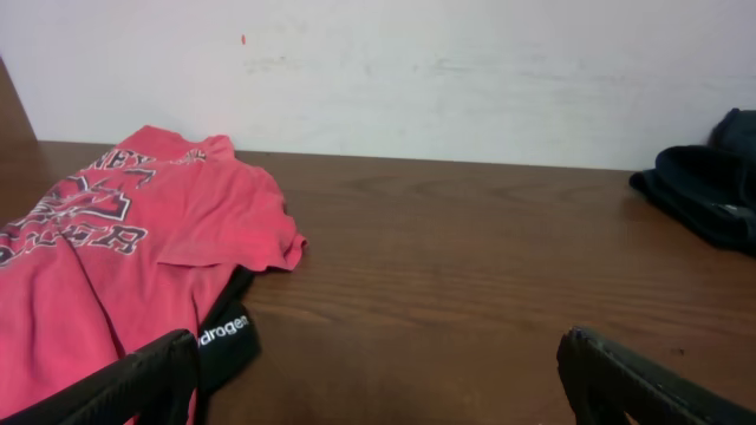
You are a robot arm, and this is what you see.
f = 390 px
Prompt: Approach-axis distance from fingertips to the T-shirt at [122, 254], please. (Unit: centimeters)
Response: Around 21.5 cm to go.

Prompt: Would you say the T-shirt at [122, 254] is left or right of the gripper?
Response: I'm going with left.

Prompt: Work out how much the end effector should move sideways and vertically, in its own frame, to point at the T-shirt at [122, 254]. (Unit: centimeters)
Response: Go 23.0 cm to the left and 10.9 cm down.

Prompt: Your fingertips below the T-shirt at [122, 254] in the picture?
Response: Yes.

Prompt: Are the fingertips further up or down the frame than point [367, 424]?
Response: The fingertips are further up in the frame.

